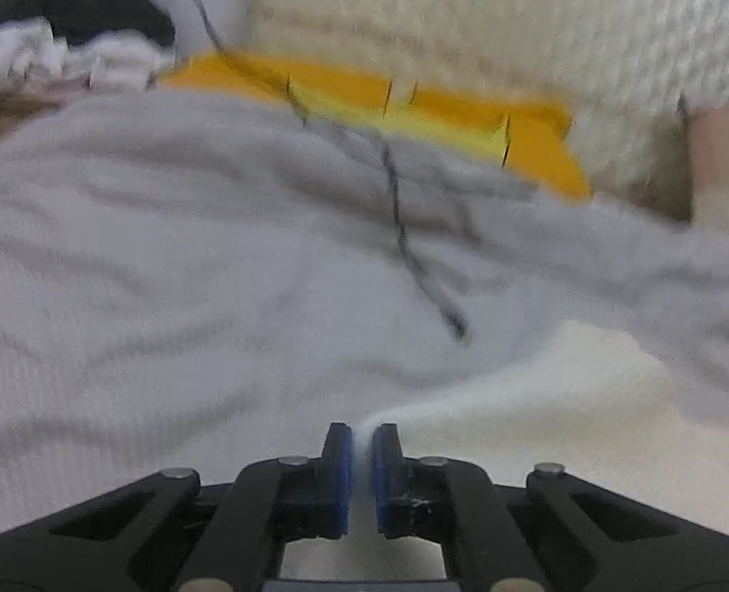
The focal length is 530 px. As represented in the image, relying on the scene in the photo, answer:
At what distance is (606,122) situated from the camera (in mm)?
846

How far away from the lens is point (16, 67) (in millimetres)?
621

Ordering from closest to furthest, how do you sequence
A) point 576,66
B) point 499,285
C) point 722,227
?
1. point 499,285
2. point 722,227
3. point 576,66

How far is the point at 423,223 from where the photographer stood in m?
0.468

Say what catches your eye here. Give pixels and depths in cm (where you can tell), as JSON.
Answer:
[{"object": "cream-coloured knitted garment", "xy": [612, 434]}, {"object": "black charging cable", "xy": [453, 321]}, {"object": "yellow pillow", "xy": [435, 109], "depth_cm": 72.6}, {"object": "grey textured bedspread", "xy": [81, 307], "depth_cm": 27.9}]

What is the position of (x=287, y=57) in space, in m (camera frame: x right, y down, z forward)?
(-0.123, -0.387, 0.790)

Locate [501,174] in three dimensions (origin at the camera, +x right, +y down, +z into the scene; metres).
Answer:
(0.138, -0.124, 0.512)

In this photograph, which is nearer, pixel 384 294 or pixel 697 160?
pixel 384 294

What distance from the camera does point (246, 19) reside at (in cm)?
91.9

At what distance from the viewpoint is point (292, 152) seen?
0.467 meters

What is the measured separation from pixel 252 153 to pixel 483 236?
22.3 cm

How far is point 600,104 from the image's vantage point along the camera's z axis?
0.834 metres

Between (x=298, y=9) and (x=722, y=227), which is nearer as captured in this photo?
(x=722, y=227)

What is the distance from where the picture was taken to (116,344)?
0.851 feet

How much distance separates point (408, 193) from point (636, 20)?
0.672 meters

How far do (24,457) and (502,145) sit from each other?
2.021ft

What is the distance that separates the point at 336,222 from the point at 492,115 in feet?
1.349

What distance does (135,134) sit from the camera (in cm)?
46.3
